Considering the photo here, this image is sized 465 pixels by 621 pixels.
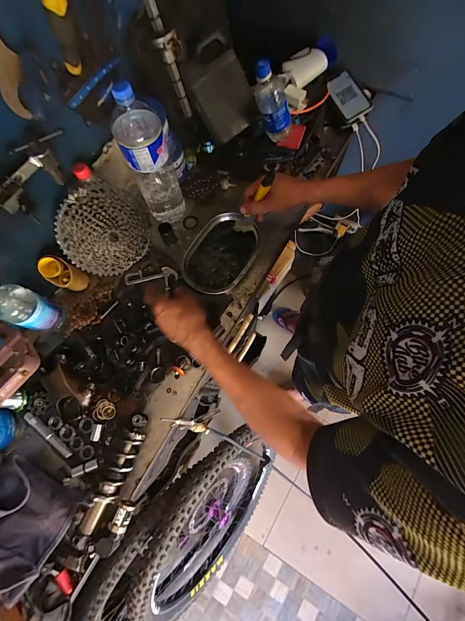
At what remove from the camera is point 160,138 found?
0.514 m

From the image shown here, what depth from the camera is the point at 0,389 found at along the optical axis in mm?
349

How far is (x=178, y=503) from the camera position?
72.6cm

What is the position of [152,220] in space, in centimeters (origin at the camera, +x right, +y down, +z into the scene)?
(-19.4, -21.8, 68.4)

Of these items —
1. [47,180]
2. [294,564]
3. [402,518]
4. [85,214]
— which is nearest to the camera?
[402,518]

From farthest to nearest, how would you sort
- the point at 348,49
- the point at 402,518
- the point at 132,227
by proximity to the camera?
the point at 348,49, the point at 132,227, the point at 402,518

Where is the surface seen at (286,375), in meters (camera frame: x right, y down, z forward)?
(0.270, 0.328, 1.421)

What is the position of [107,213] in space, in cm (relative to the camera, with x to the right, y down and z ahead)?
(-26.5, -20.5, 59.6)

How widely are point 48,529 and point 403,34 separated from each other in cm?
129.8

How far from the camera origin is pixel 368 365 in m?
0.276

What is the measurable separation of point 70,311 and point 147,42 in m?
0.561

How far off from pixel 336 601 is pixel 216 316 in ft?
4.484

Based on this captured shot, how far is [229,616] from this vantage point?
114.3 centimetres

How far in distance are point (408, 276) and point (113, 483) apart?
0.578 m

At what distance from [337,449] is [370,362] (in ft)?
0.342

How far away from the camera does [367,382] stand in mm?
279

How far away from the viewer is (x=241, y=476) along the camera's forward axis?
1128 millimetres

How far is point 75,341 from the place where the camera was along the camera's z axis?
2.091 ft

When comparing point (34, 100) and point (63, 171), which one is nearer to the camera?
point (34, 100)

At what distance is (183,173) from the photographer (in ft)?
2.479

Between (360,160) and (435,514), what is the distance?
835 mm

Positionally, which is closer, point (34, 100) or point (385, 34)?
point (34, 100)

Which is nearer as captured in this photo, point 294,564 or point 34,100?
point 34,100
